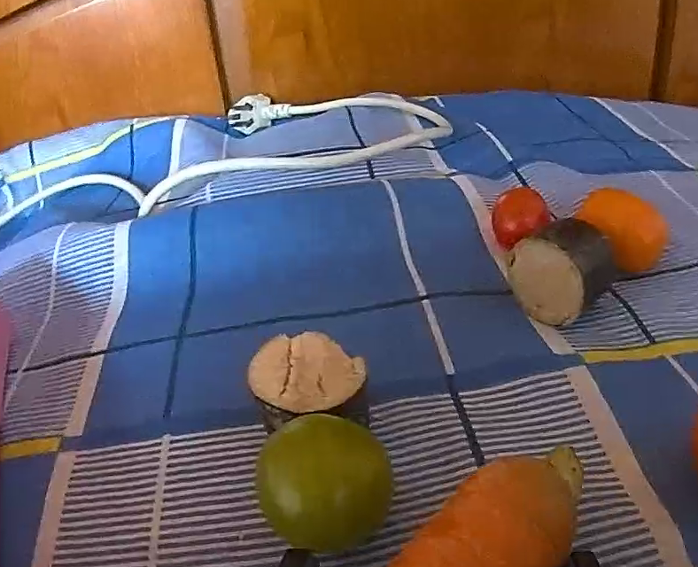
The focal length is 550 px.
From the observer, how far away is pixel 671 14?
0.412 metres

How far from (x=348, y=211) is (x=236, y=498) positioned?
0.516 feet

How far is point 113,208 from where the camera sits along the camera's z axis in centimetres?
33.5

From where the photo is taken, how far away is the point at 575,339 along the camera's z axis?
18.1 cm

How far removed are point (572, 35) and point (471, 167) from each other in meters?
0.235

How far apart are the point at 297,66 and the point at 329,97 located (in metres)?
0.039

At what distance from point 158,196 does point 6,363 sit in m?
0.110

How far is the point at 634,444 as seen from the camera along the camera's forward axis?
0.137 metres

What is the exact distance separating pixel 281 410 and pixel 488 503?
2.38 inches

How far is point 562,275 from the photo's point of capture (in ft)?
0.585

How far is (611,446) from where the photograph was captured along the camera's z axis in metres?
0.138

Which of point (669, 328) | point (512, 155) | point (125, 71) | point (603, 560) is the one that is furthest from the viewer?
point (125, 71)

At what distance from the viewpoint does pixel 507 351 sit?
17.9 cm

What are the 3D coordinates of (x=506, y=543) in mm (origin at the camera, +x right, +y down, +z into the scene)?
(30, 49, 92)

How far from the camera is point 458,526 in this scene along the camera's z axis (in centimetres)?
9.7

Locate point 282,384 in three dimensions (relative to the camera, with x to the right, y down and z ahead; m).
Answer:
(-0.018, 0.027, 0.144)

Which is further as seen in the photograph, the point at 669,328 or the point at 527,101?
the point at 527,101

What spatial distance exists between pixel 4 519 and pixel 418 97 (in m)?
0.396

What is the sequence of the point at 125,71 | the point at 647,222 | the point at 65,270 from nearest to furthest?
the point at 647,222, the point at 65,270, the point at 125,71

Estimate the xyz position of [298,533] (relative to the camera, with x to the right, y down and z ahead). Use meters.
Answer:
(-0.012, 0.054, 0.109)

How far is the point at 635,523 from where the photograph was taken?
0.377 feet

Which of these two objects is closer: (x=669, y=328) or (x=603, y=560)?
(x=603, y=560)

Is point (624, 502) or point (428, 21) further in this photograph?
point (428, 21)
